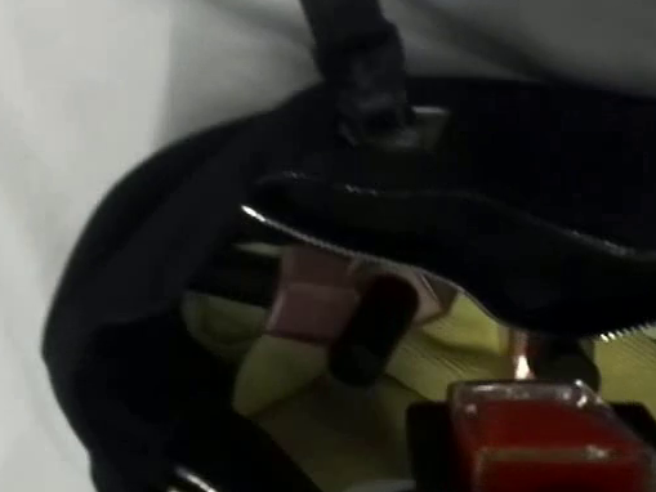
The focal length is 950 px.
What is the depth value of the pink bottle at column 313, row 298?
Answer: Close to 0.316 m.
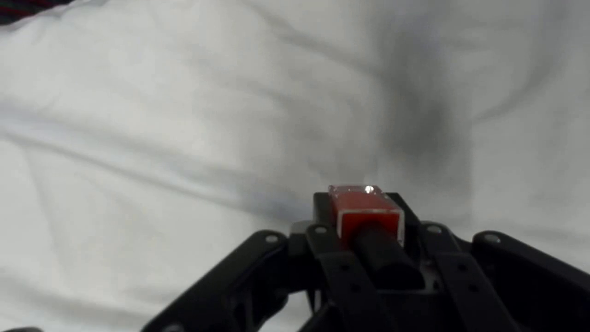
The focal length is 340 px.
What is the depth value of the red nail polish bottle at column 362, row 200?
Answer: Close to 0.150 m.
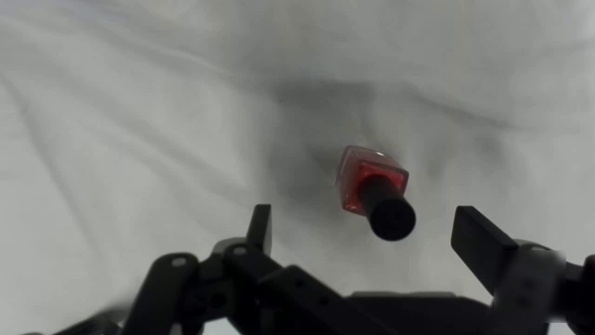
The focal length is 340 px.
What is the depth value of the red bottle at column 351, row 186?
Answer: Close to 0.169 m.
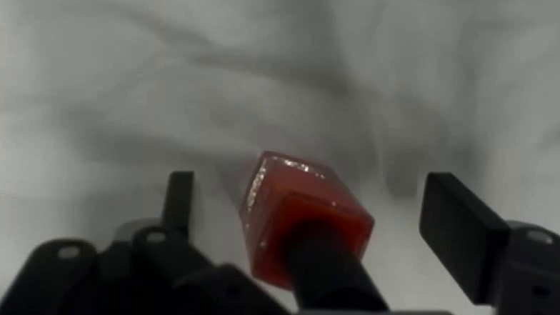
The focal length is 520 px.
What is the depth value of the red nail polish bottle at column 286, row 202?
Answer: Close to 0.137 m.
